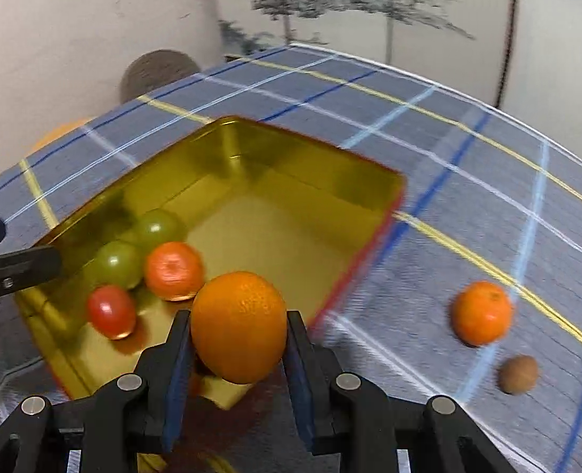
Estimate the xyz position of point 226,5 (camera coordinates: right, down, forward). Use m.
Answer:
(-0.273, -1.184, 1.334)

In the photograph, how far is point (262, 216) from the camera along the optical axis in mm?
257

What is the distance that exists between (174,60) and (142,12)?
1.041 ft

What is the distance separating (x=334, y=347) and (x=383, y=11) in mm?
1139

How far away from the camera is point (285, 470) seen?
0.136 meters

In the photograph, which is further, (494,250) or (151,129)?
(151,129)

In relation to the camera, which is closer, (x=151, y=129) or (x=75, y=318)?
(x=75, y=318)

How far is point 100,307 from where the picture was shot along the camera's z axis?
0.547 feet

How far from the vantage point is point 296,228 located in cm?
24.9

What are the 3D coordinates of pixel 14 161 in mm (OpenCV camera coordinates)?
(-1321, -376, 1127)

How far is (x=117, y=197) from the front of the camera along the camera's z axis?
0.731 ft

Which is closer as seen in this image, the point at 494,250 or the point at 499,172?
the point at 494,250

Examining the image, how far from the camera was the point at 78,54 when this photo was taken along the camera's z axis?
43.36 inches

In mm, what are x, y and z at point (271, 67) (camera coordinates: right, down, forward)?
(-25, -295, 516)

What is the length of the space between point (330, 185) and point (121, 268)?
0.174 meters

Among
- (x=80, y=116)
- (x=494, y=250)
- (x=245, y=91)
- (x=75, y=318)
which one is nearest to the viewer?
(x=75, y=318)

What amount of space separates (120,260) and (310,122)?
0.880 feet

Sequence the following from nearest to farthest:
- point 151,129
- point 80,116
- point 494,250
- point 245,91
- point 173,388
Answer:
point 173,388 < point 494,250 < point 151,129 < point 245,91 < point 80,116

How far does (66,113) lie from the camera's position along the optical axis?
121.5 cm

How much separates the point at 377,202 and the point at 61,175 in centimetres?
35.1

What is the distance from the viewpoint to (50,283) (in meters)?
0.196

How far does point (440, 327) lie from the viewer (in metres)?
0.190

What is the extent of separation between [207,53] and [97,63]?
2.030 ft
